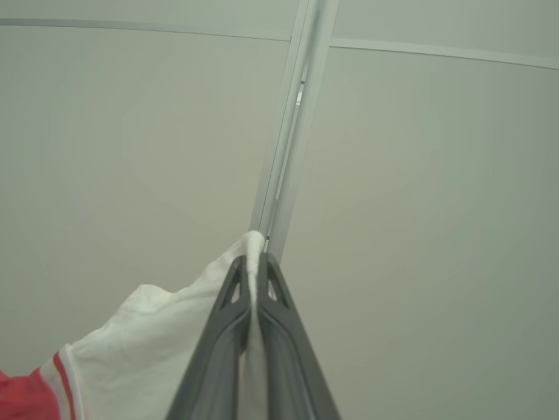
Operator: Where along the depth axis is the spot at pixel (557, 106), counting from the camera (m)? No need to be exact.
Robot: 0.53m
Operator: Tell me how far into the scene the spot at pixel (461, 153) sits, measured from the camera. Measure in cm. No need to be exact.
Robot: 54cm
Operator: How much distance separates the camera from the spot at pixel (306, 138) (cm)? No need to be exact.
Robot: 58cm
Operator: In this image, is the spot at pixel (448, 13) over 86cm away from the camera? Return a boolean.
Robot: False
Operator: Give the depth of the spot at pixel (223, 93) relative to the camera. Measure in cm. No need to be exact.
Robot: 63cm
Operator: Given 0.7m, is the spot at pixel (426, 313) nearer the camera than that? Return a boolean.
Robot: True
